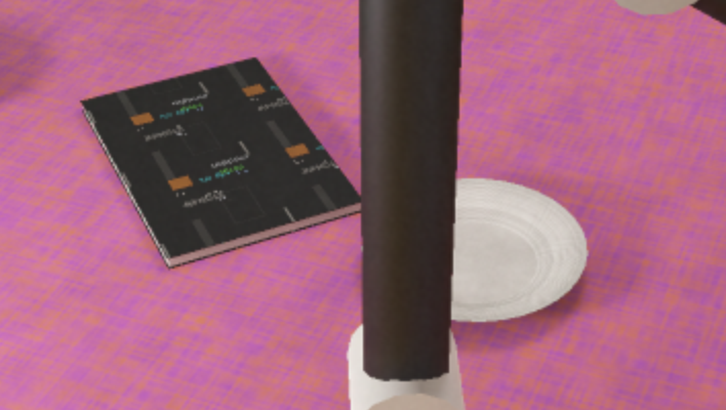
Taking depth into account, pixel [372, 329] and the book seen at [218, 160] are 0.48 m apart.
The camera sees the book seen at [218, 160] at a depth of 1.25 m.
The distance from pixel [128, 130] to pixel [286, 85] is 0.16 m.
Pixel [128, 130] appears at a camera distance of 1.29 m.
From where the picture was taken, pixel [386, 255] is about 0.77 m away.
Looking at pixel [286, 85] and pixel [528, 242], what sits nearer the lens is pixel [528, 242].
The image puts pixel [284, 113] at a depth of 1.31 m.
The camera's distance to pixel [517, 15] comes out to 1.45 m.
